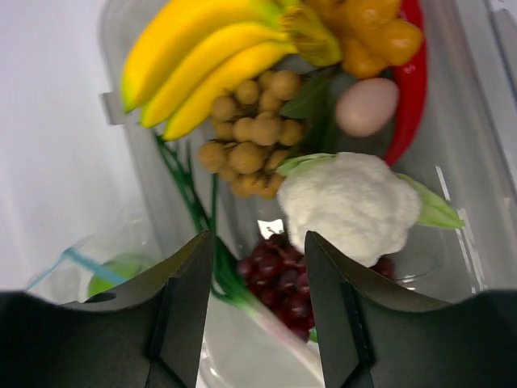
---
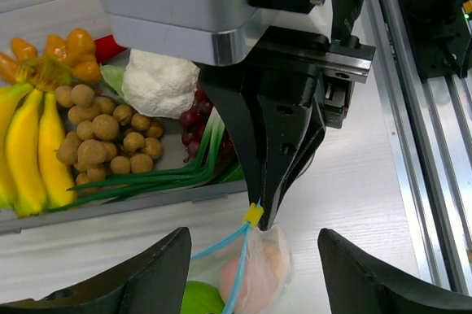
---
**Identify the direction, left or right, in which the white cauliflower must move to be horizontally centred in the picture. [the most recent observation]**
right

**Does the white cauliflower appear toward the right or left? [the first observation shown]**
right

